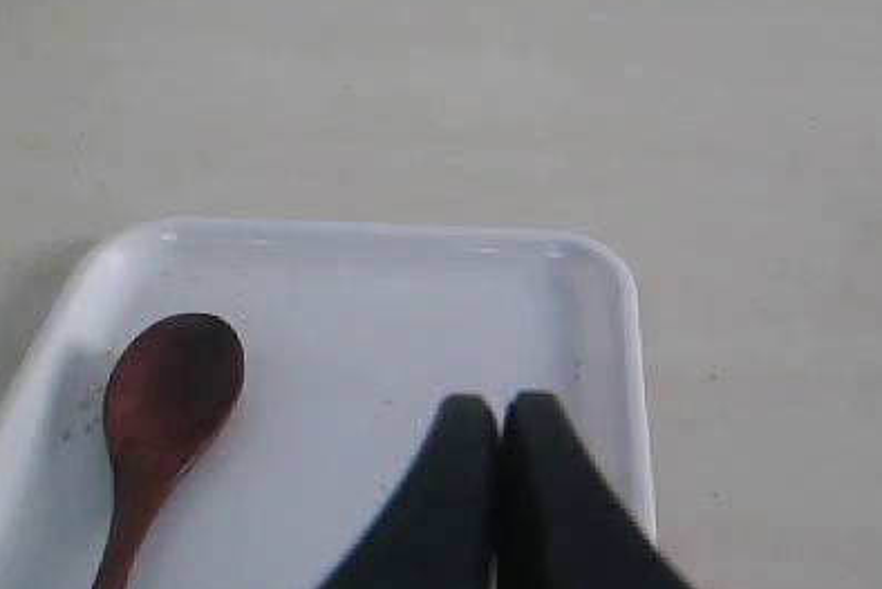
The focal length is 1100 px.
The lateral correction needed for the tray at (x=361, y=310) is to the left.
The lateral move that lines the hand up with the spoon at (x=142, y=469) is 0.103 m to the left.
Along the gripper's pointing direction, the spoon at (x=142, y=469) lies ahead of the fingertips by 0.165 m.
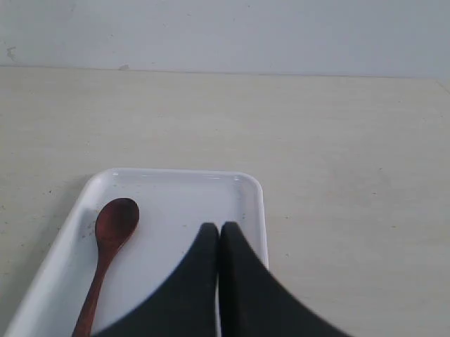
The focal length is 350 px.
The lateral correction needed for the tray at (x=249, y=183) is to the right.
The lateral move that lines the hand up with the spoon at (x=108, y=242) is 0.103 m to the left.
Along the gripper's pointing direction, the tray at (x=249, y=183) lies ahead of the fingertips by 0.258 m.
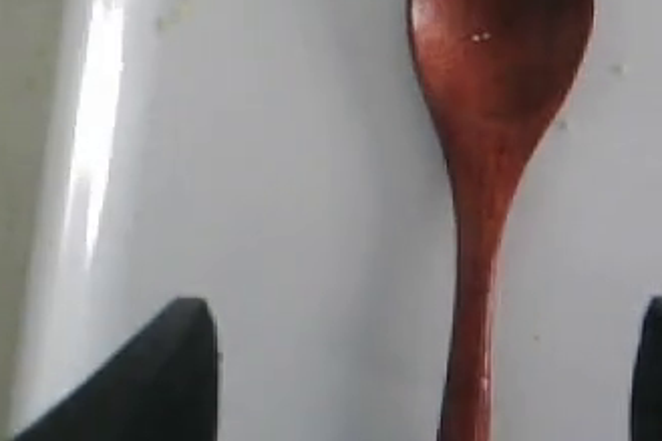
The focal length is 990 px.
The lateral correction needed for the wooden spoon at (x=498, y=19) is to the right.
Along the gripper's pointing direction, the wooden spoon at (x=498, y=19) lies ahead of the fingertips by 0.113 m.
